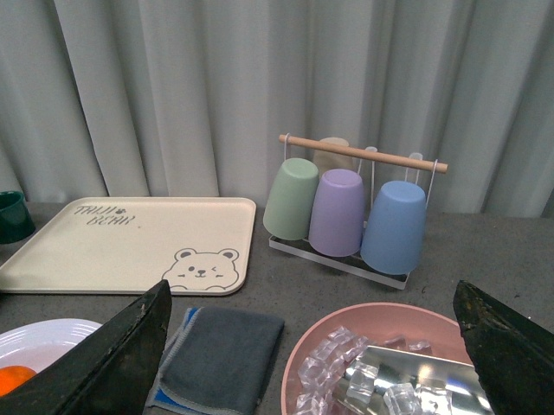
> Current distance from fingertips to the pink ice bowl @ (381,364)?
257 millimetres
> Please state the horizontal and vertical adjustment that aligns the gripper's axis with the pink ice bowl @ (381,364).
86 millimetres to the right / 207 millimetres down
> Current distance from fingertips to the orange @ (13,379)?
383 millimetres
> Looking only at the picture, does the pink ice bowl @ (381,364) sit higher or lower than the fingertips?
lower
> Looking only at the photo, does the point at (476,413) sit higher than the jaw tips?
no
